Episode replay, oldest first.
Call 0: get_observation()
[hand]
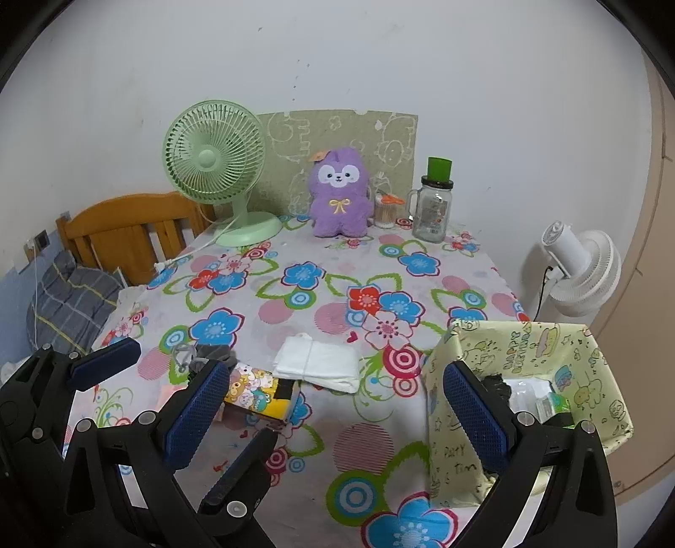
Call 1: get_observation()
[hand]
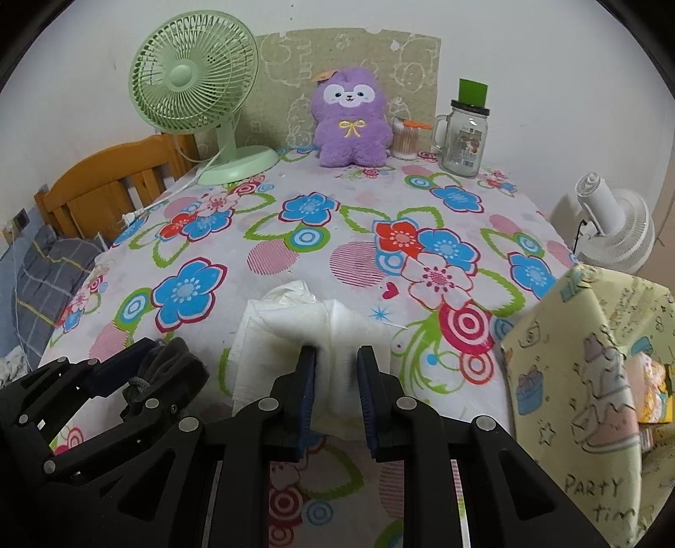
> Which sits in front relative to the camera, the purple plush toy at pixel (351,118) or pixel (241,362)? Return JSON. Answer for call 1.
{"value": "pixel (241,362)"}
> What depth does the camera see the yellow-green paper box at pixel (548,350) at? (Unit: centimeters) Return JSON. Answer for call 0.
{"value_cm": 21.3}
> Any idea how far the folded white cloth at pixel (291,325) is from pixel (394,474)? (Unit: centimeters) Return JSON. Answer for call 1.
{"value_cm": 10.7}
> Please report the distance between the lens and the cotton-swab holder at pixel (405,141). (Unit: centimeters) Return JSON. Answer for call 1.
{"value_cm": 42.7}
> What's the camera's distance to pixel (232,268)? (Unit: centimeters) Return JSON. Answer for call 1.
{"value_cm": 24.4}
